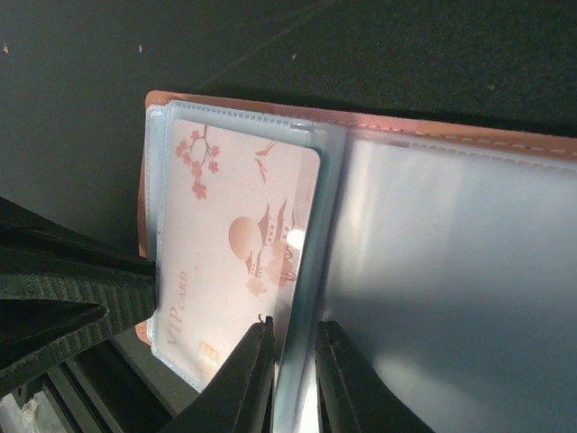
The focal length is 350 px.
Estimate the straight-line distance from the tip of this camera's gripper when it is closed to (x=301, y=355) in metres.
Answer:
0.006

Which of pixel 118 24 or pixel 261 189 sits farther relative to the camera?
pixel 118 24

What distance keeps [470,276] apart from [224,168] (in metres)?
0.067

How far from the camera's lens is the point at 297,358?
0.097m

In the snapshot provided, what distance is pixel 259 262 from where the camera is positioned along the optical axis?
0.096 meters

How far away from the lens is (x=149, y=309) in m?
0.127

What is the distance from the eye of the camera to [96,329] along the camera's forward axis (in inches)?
4.71

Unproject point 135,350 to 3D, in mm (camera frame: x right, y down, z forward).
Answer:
(-71, 63, 166)

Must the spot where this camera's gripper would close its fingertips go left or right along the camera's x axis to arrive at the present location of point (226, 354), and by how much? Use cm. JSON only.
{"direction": "left", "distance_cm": 2.1}

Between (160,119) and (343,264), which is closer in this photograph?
(343,264)

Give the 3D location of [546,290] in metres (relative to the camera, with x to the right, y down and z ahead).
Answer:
(0.048, 0.014, 0.065)

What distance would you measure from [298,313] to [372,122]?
0.052 m

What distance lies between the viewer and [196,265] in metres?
0.111

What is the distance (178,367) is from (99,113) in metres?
0.121

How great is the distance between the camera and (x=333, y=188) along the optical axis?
8.6 cm

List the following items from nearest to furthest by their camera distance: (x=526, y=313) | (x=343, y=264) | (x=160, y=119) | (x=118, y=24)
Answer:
1. (x=526, y=313)
2. (x=343, y=264)
3. (x=160, y=119)
4. (x=118, y=24)

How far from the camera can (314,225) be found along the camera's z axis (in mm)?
88

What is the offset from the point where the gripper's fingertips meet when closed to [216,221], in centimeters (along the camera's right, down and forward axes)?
(-2.3, -3.2, 0.8)

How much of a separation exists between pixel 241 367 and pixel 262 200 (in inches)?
1.66

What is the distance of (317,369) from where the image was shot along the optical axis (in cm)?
8.5

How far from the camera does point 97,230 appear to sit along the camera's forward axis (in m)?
0.177

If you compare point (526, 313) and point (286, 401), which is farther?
point (286, 401)

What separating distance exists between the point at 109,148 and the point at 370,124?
0.129 meters

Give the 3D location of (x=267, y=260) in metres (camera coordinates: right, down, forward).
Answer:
(-0.005, 0.011, 0.095)

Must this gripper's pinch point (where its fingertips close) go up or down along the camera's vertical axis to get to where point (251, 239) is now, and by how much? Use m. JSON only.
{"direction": "up", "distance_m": 0.027}

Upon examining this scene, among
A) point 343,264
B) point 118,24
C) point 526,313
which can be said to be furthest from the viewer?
point 118,24
